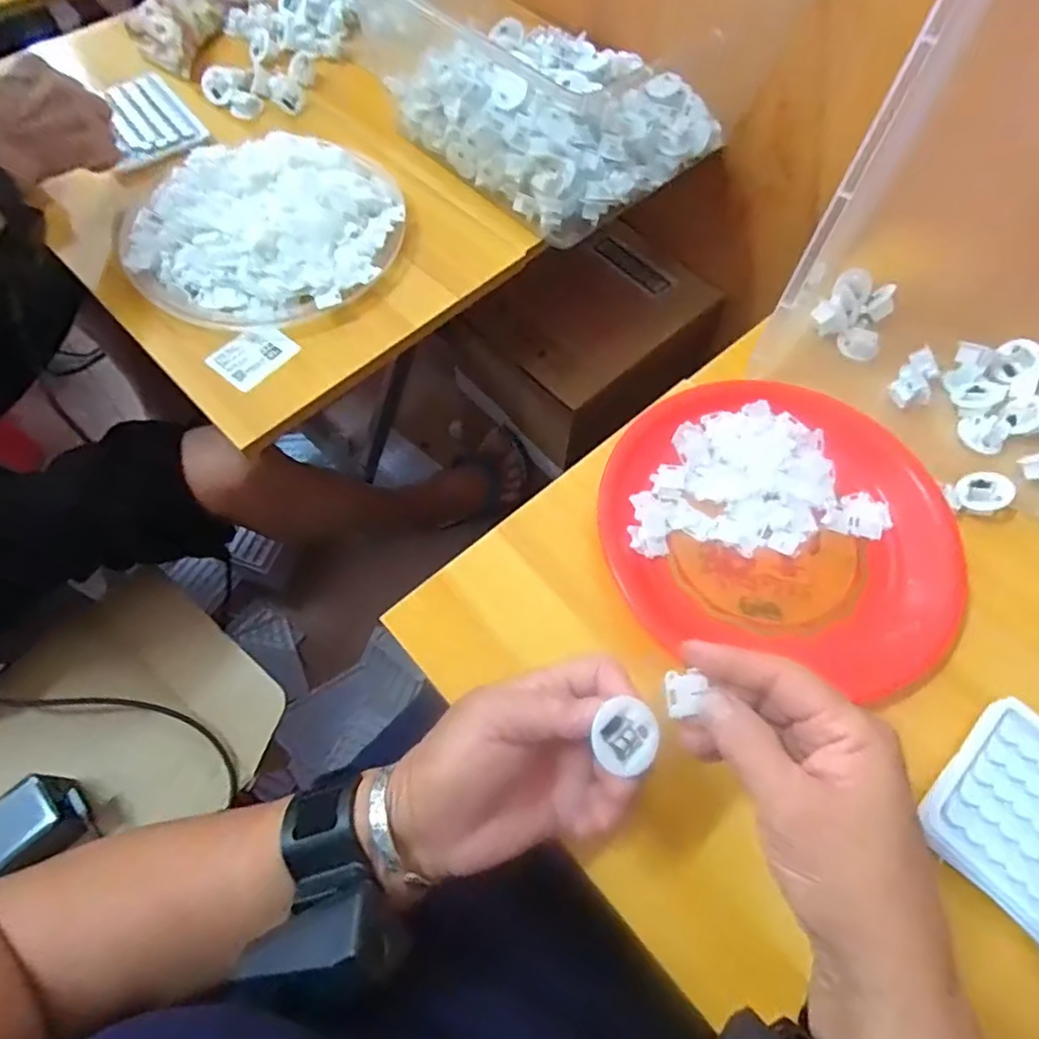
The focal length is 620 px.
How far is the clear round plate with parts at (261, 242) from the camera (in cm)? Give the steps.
Endpoints: (120, 263), (404, 200)
Physical span ~ 25.4 cm
Apparent span = sqrt((404 - 120)**2 + (263 - 200)**2) = 291 px
Depth = focal length * physical span / apparent span = 620 * 25.4 / 291 = 54.1 cm
